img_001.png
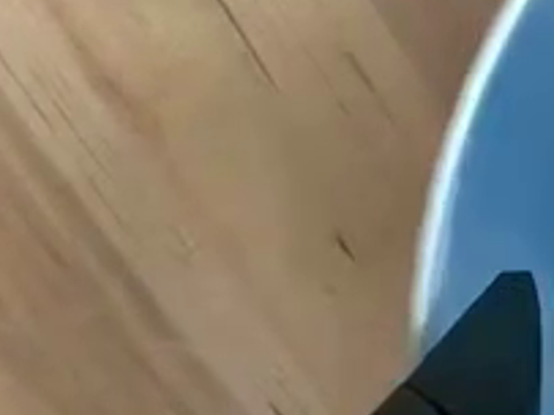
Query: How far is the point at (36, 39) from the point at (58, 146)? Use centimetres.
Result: 1.8 centimetres
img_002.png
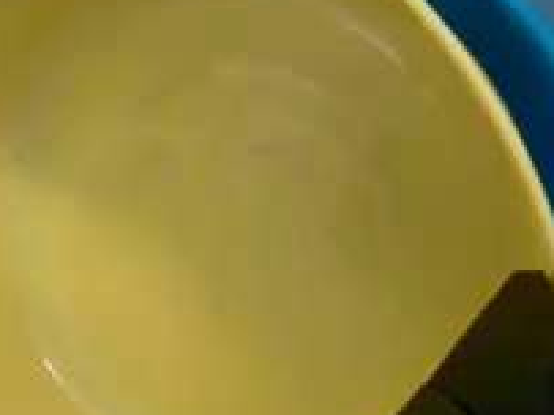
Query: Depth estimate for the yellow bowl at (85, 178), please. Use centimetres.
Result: 15.4 centimetres
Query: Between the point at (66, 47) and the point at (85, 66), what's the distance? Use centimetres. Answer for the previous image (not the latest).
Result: 0.4 centimetres
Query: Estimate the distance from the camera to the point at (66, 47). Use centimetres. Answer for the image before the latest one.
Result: 15.9 centimetres
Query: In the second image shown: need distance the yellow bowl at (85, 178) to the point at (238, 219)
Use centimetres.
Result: 2.5 centimetres
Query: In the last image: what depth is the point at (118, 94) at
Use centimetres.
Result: 14.8 centimetres
